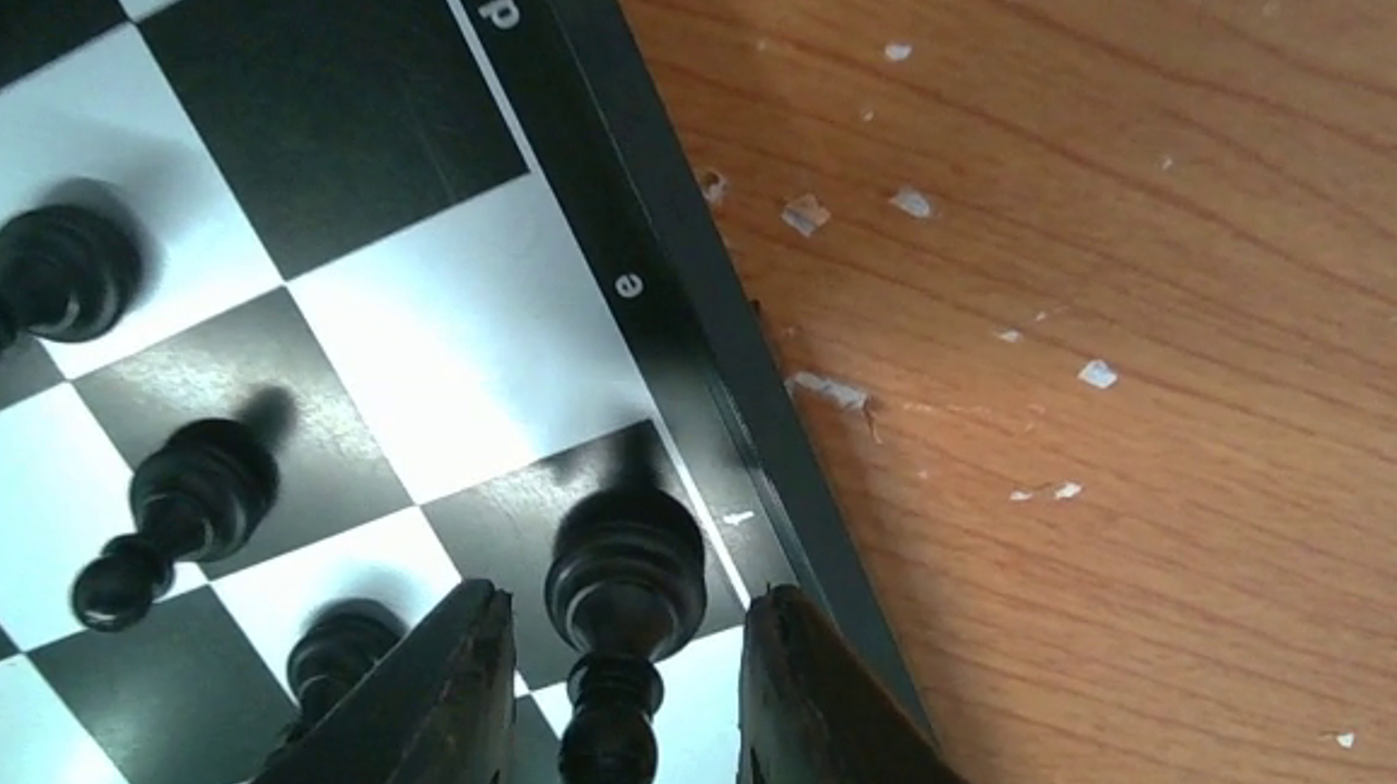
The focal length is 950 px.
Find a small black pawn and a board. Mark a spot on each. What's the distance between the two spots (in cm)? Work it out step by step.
Small black pawn: at (203, 490), depth ≈ 10.9 cm
Board: at (300, 15), depth ≈ 9.7 cm
Difference in the image plane ≈ 5.4 cm
Depth difference = 10.9 − 9.7 = 1.2 cm
Total distance = √(difference in the image plane² + depth difference²) = √(5.4² + 1.2²) = 5.5 cm
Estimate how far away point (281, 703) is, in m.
0.129
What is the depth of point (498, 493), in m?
0.115
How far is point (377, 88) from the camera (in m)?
0.099
